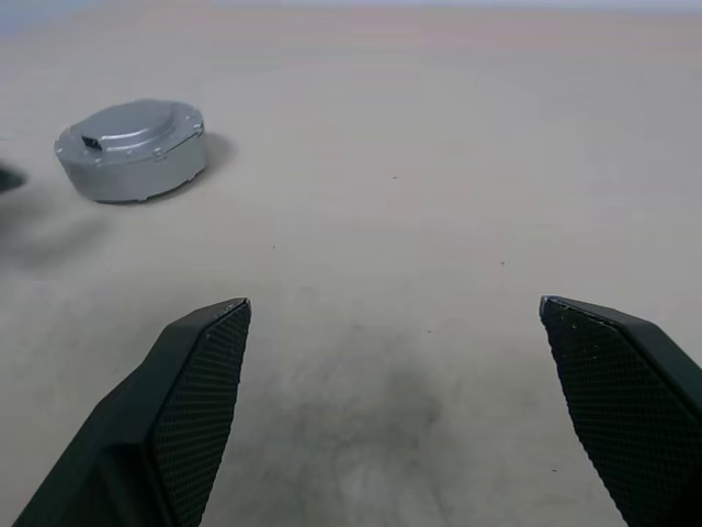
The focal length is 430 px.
point-to-point distance the surface at x=179, y=326–the surface at x=337, y=501: 7.8 centimeters
farther of the housing at x=132, y=154 and the surface at x=422, y=429: the housing at x=132, y=154
viewer distance to the surface at x=101, y=221: 22.9 centimeters
nearer the camera, the surface at x=464, y=491 or the surface at x=179, y=326: the surface at x=179, y=326
the surface at x=67, y=195 distance from lens: 24.9 centimeters
